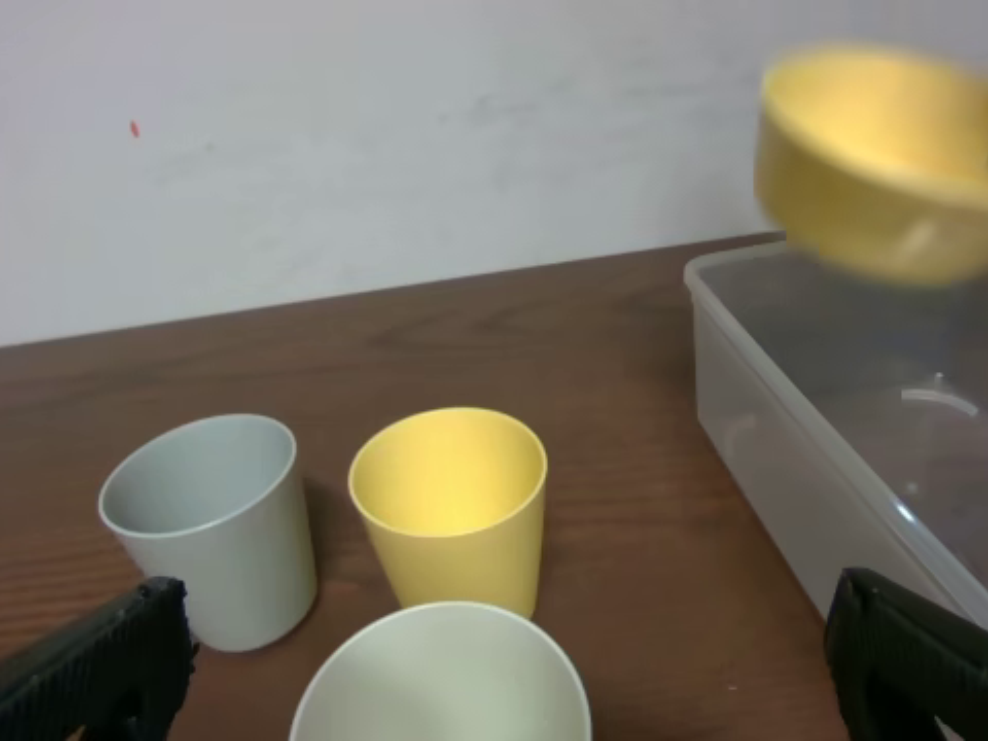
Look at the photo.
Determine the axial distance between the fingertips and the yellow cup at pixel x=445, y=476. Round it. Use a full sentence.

Projected onto the approach axis, the distance from the fingertips to the yellow cup at pixel x=445, y=476 comes to 18 centimetres.

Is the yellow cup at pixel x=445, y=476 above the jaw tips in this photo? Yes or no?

Yes.

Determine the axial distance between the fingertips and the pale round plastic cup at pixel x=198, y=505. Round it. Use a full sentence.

Projected onto the approach axis, the distance from the fingertips to the pale round plastic cup at pixel x=198, y=505 comes to 18 centimetres.

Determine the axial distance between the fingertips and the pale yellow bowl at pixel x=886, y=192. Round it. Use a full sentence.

Projected onto the approach axis, the distance from the fingertips to the pale yellow bowl at pixel x=886, y=192 comes to 16 centimetres.

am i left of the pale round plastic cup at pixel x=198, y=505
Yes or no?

No

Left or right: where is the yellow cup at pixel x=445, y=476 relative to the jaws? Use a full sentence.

Relative to the gripper, the yellow cup at pixel x=445, y=476 is on the left.

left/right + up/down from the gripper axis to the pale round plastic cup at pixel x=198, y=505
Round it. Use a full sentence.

To center the pale round plastic cup at pixel x=198, y=505 on the tool axis, the gripper moves 14 centimetres to the left and 12 centimetres down.

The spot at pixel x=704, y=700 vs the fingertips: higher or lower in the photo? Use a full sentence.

In the photo, the spot at pixel x=704, y=700 appears lower than the fingertips.

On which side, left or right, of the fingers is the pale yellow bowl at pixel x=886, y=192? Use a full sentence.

To grasp the pale yellow bowl at pixel x=886, y=192, the jaws have to slide right.

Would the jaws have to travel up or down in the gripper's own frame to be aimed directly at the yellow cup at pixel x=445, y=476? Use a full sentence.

In the gripper's own frame, the vertical direction toward the yellow cup at pixel x=445, y=476 is down.

